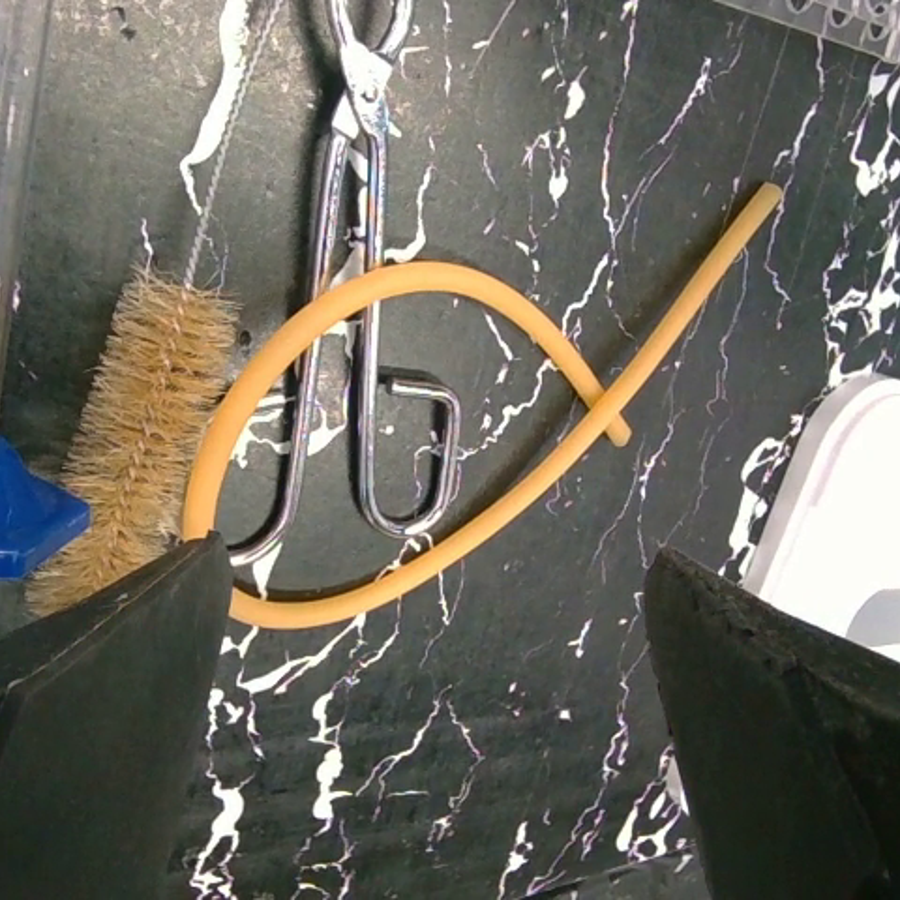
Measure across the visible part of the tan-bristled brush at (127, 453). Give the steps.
Actual size ≈ 2.4 cm
Edges: (76, 437), (186, 473)
Size in pixels = √((186 - 76)² + (473 - 437)²) = 116 px
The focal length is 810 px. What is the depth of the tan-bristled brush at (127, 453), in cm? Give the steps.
Depth = focal length · actual size / size in pixels = 810 · 2.4 / 116 = 16.8 cm
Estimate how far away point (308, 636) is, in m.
0.240
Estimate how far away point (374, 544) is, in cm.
23.8
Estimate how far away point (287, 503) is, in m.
0.216
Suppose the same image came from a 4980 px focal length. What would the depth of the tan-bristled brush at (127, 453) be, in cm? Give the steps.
Depth = focal length · actual size / size in pixels = 4980 · 2.4 / 116 = 103.0 cm
